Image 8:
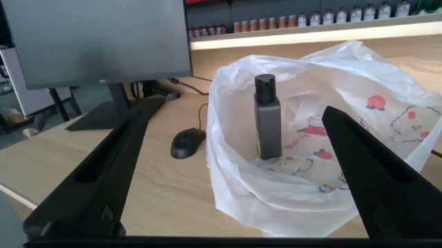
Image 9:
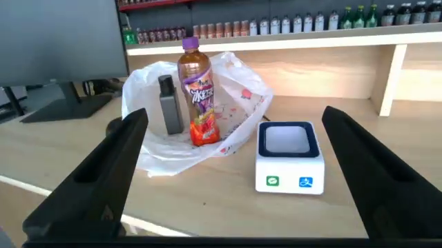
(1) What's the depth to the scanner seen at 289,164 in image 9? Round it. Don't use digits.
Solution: thirty-three centimetres
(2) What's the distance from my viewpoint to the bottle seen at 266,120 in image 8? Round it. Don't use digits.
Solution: thirty-five centimetres
